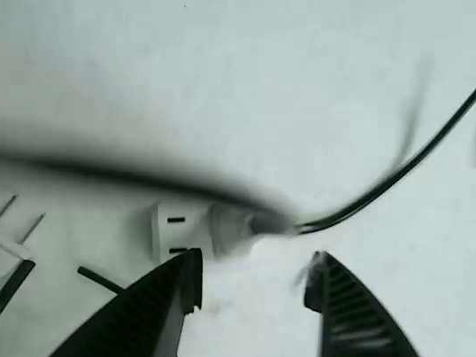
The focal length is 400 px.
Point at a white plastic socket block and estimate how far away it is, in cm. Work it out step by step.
Pixel: (181, 223)
Edges: (152, 233), (211, 229)
Apparent span = √((211 − 152)² + (233 − 229)²) = 59 px
Real span ≈ 2.4 cm
Distance = focal length × real span ÷ apparent span = 400 × 2.4 ÷ 59 = 16.3 cm
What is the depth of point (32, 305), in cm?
16.4
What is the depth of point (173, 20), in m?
0.18
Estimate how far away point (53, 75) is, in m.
0.17
